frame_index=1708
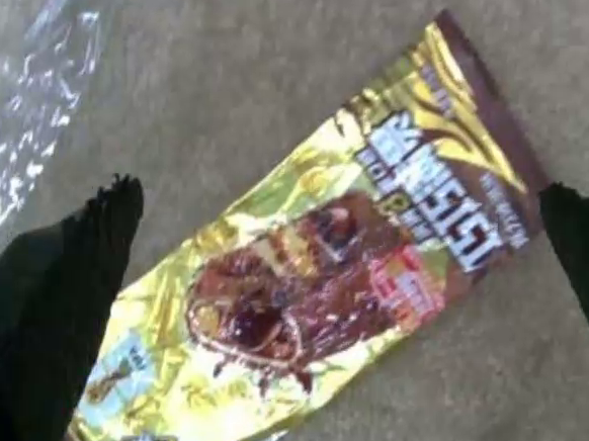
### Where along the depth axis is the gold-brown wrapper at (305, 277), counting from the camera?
Close to 21.0cm.

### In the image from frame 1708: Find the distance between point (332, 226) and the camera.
20.8cm.

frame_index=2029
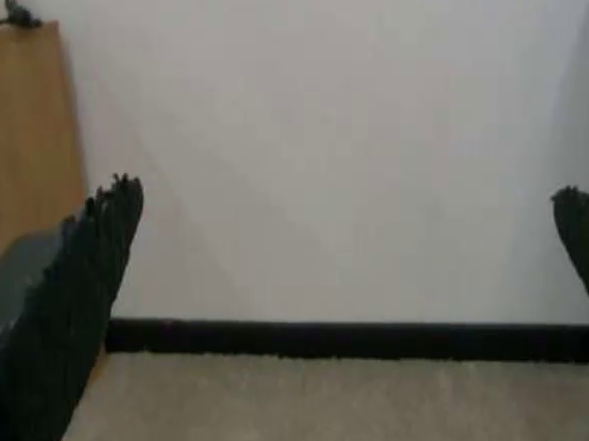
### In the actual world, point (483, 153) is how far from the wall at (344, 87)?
22.3cm or so.

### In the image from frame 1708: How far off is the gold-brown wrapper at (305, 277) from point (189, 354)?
Roughly 5.6cm.

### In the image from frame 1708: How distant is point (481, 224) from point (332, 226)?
It comes to 6.0cm.

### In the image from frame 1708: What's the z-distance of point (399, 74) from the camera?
20.1cm from the camera.

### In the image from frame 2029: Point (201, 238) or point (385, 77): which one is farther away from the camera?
That's point (201, 238).

